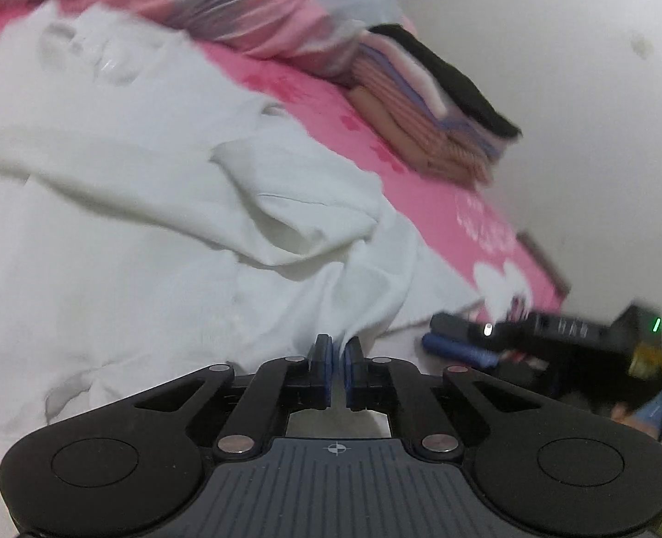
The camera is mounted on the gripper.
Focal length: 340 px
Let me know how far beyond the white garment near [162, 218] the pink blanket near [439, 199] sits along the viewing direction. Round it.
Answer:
Depth difference is 12 inches.
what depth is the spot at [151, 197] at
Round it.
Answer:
Roughly 7 inches from the viewpoint.
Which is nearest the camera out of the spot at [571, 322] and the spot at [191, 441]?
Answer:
The spot at [191, 441].
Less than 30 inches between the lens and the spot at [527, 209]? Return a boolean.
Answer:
false
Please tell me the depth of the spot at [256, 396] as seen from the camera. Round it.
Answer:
I'd estimate 3 inches.
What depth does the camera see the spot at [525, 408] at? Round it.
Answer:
3 inches.
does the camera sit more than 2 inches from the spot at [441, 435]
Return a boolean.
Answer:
true
